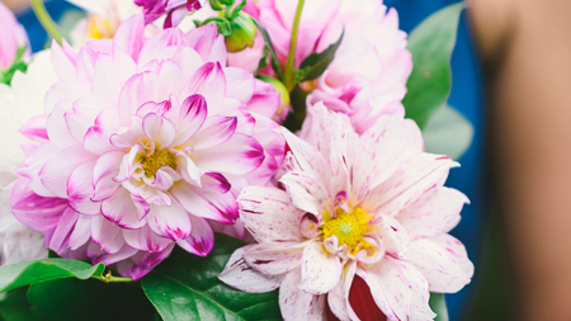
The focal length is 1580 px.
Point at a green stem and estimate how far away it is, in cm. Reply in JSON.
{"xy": [296, 24], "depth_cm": 70.2}
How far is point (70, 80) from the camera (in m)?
0.68
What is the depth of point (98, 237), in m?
0.68
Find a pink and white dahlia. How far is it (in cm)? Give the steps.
Position in the image: (146, 147)
Opposite edges: (32, 229), (248, 74)
Size in the image = √((248 − 32)² + (229 − 74)²) = 266 px
Actual size ≈ 11.4 cm
Distance = focal length × actual size ÷ size in the image = 1580 × 11.4 ÷ 266 = 67.7 cm
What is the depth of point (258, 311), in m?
0.70
